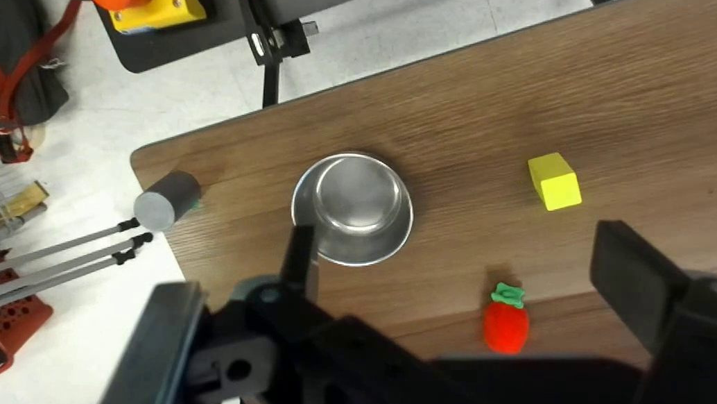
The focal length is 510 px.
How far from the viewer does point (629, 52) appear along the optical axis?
1.476 ft

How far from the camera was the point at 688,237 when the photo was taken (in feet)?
1.66

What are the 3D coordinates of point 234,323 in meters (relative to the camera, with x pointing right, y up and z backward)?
(-0.027, -0.026, -0.113)

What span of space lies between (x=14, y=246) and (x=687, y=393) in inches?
69.37

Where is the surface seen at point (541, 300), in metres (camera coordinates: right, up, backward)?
(0.200, -0.107, -0.555)

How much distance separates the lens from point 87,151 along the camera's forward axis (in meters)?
1.34

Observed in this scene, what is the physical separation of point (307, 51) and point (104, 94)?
929 millimetres

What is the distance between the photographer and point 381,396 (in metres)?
0.08

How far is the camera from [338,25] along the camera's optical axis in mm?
1106

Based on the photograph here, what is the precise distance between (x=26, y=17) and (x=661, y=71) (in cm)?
121.3

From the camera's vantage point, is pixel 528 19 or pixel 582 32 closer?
pixel 582 32

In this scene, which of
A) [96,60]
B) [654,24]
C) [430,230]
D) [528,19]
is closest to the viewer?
[654,24]

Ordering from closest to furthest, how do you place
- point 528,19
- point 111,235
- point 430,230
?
point 430,230 → point 528,19 → point 111,235

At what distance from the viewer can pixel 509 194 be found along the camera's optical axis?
1.687ft

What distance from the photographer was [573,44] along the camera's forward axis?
45.5 centimetres

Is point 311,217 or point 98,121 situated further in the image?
point 98,121

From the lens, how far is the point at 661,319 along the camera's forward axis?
0.13 meters

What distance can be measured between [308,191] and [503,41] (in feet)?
0.78

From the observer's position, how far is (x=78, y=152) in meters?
1.35

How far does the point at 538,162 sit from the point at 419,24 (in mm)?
689

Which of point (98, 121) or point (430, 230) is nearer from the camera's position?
point (430, 230)

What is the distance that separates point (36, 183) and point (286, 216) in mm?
1160

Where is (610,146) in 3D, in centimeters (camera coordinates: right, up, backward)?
(24.2, 5.3, -48.2)
